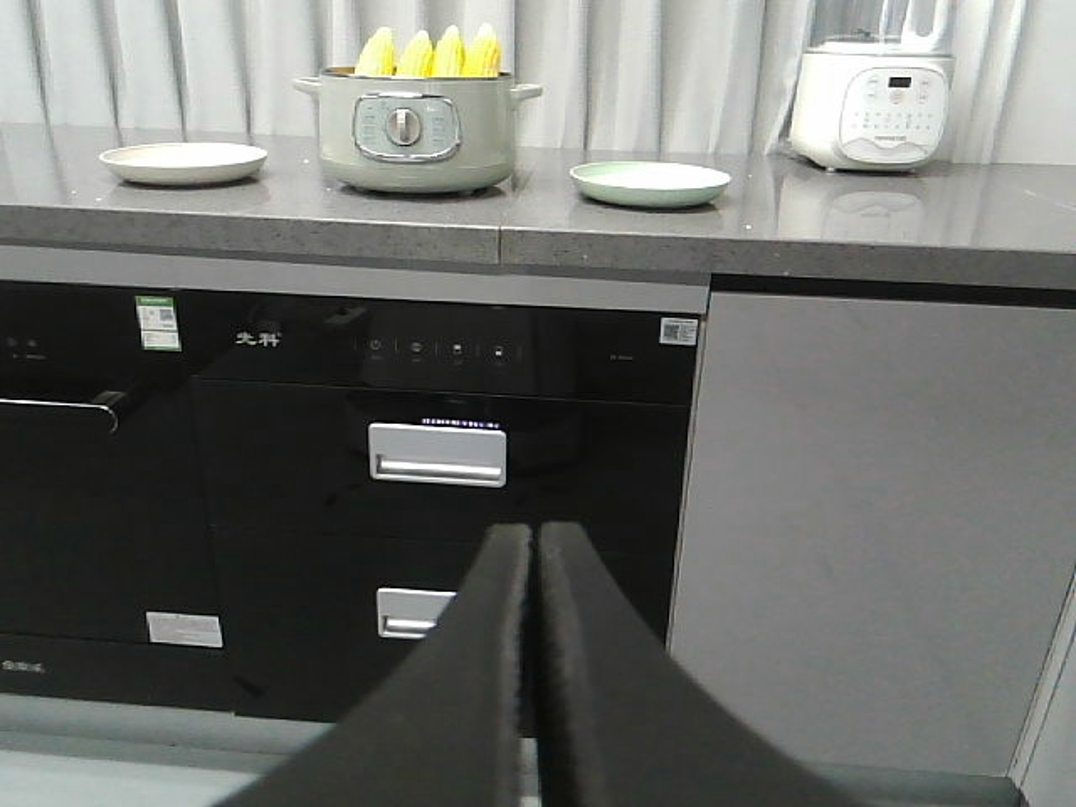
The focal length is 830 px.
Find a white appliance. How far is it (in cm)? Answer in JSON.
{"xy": [871, 91], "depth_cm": 119.1}
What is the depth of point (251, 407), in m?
1.00
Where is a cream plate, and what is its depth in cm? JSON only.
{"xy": [663, 192], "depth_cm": 94.9}
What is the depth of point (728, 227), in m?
0.91
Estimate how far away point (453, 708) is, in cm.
7.2
